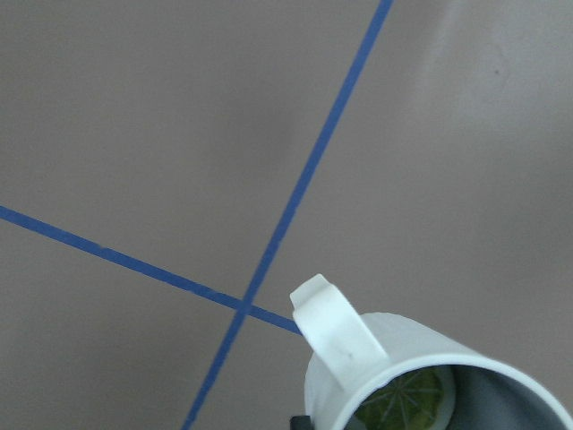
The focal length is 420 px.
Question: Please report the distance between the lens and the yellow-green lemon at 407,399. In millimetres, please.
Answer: around 197 mm

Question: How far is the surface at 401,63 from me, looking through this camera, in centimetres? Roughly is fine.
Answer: around 36 cm

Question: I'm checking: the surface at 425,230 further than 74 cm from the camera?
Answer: no

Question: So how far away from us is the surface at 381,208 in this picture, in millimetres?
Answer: around 378 mm

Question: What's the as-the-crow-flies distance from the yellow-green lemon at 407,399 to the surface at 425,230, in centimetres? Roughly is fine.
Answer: around 21 cm

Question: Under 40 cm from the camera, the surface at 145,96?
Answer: yes

